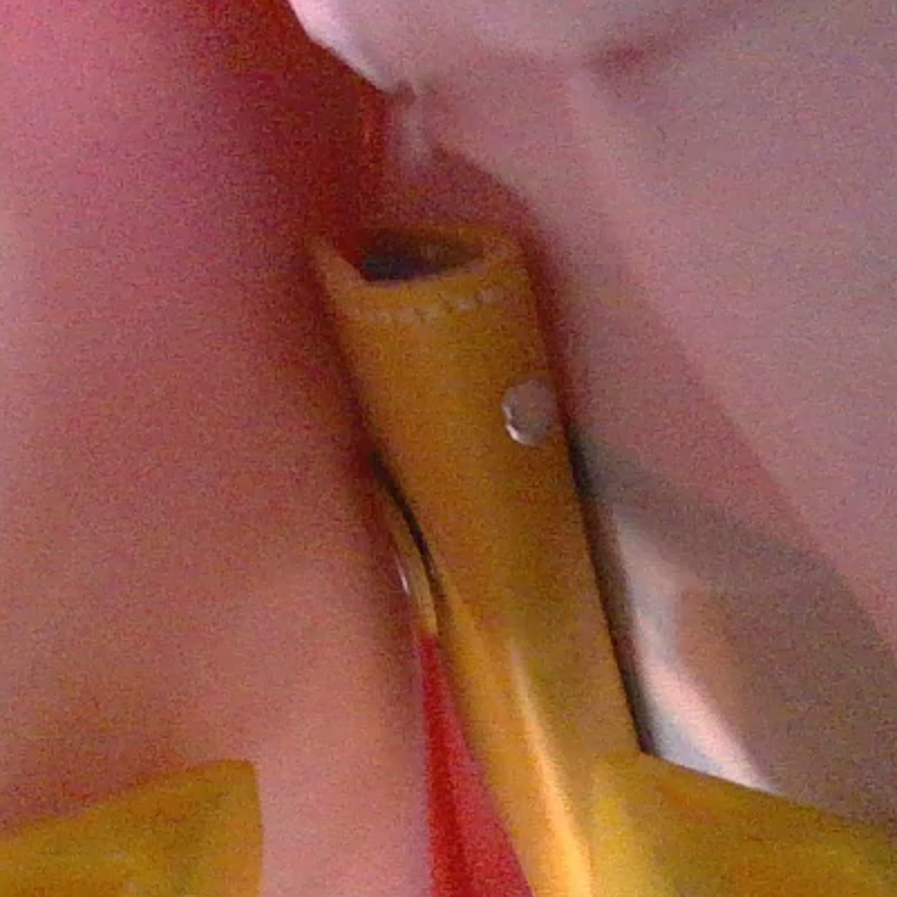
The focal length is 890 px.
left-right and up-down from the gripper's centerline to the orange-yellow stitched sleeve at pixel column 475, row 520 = Right by 1 cm, up by 3 cm
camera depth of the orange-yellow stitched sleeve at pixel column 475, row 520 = 9 cm
